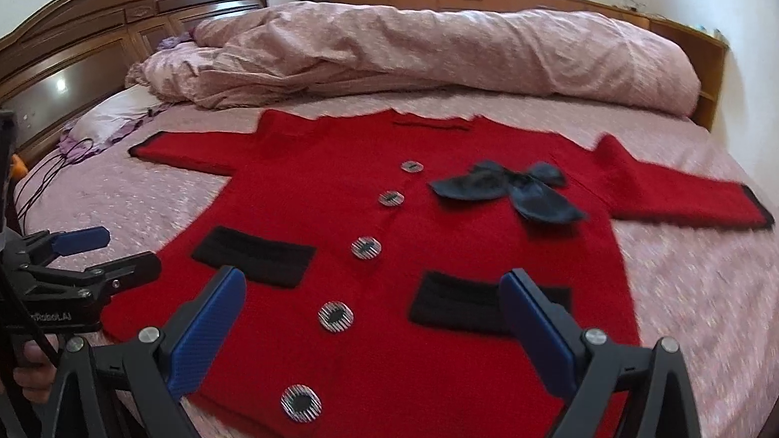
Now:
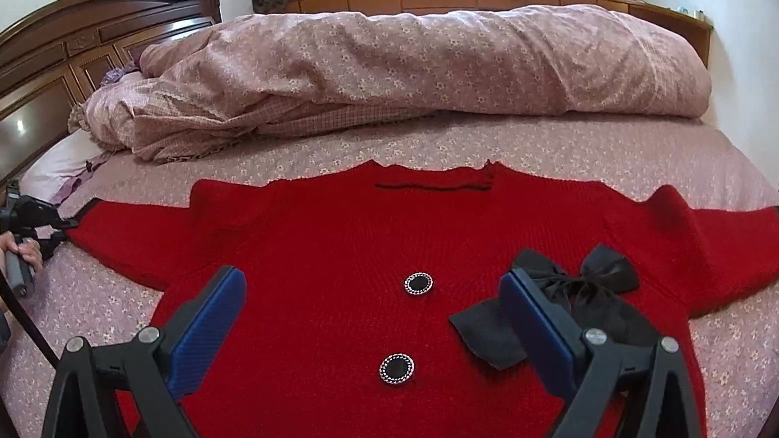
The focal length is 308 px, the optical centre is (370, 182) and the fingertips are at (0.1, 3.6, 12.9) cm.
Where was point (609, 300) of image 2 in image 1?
[540, 187]
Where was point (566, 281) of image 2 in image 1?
[509, 173]
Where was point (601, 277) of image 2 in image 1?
[537, 175]
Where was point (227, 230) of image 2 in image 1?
[286, 139]
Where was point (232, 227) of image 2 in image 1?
[290, 137]
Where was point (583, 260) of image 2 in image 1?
[527, 167]
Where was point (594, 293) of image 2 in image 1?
[529, 181]
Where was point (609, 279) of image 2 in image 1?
[543, 177]
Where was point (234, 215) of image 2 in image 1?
[292, 131]
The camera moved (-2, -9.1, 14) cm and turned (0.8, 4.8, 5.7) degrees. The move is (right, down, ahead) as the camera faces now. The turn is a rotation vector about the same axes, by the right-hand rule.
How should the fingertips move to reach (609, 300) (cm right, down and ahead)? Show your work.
Match in image 1: (540, 187)
Lens distortion: too large to triangulate
Depth ~ 15.6 cm
Right of the camera ~ 16.9 cm
Down from the camera ~ 8.4 cm
Offset = (right, down, depth) - fingertips = (16.9, 8.4, 15.6) - (0.1, 3.6, 12.9) = (16.8, 4.8, 2.7) cm
Between the fingers? no
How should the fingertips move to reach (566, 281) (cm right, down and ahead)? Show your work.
Match in image 1: (509, 173)
Lens distortion: too large to triangulate
Depth ~ 18.2 cm
Right of the camera ~ 14.3 cm
Down from the camera ~ 7.3 cm
Offset = (right, down, depth) - fingertips = (14.3, 7.3, 18.2) - (0.1, 3.6, 12.9) = (14.2, 3.7, 5.3) cm
Between the fingers? no
